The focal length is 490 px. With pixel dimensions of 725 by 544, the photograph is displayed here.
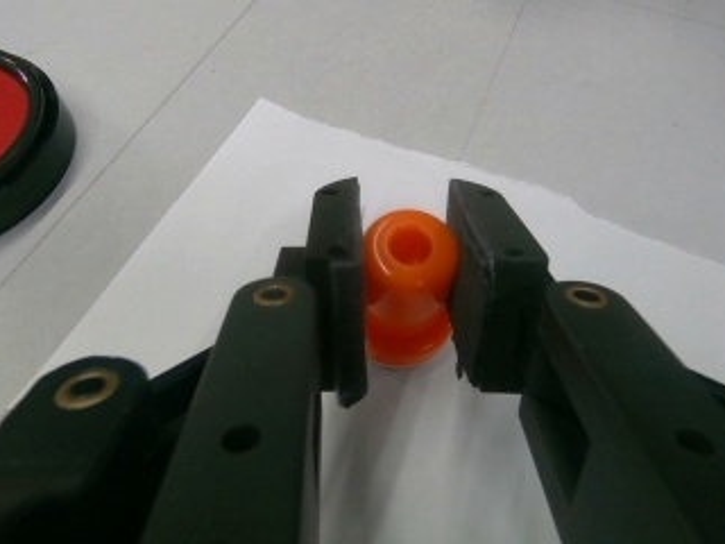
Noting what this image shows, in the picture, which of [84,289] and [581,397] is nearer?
[581,397]

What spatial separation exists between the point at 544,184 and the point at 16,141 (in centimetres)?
14.0

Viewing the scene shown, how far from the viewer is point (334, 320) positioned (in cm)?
7.9

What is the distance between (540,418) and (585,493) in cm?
1.6

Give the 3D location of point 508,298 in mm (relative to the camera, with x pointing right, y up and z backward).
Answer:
(24, -4, -79)

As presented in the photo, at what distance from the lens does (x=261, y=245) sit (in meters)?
0.126

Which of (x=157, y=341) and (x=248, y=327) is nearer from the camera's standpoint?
(x=248, y=327)

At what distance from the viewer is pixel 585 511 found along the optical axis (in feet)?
0.203

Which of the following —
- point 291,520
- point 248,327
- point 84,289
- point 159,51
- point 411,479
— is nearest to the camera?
point 291,520

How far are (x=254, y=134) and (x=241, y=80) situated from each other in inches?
0.98

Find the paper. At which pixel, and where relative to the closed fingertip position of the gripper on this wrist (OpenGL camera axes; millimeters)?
[640, 286], offset (64, -8, -14)

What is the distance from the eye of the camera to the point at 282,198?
5.27 inches

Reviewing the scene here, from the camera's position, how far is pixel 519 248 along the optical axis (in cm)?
8.1

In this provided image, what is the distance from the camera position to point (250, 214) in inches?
5.16

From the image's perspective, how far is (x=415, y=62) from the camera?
0.538 ft

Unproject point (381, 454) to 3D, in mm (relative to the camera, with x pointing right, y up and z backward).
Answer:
(4, -38, -101)

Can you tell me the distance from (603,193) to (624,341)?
8.6 centimetres

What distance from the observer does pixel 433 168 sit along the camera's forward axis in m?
0.141
